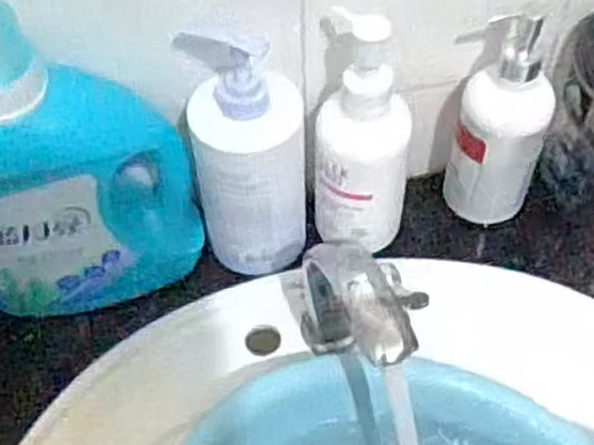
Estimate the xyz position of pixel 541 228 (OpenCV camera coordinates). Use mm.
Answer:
(215, 5, 714)

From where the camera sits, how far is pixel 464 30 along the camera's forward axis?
1.990 ft

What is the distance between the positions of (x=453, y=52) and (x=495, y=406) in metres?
0.266

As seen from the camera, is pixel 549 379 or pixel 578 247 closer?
pixel 549 379

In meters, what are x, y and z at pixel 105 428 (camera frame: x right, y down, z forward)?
(-0.140, 0.150, 0.577)

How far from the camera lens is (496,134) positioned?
0.620 meters

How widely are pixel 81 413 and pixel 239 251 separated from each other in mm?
173

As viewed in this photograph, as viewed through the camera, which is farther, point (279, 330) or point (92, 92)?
point (279, 330)

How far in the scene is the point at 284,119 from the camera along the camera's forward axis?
0.554 meters

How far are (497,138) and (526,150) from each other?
28mm

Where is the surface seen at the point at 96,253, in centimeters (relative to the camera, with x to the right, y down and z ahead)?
(-15.1, 2.4, 59.5)

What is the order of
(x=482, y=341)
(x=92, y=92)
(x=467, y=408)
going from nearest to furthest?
(x=92, y=92) → (x=467, y=408) → (x=482, y=341)

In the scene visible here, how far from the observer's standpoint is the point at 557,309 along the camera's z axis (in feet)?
2.151

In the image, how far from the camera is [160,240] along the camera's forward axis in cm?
61.4

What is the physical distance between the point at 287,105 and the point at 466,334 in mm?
250

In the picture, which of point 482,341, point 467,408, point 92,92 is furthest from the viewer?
point 482,341

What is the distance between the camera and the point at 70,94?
0.527 metres

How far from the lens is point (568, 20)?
0.610 m

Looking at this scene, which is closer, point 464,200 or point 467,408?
point 467,408

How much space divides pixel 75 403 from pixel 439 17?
0.393 metres

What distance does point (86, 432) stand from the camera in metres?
0.572

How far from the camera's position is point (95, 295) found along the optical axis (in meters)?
0.630

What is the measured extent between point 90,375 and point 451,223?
0.347 m
